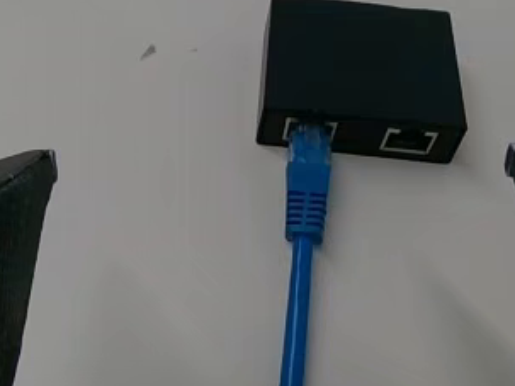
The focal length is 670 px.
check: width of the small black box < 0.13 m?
yes
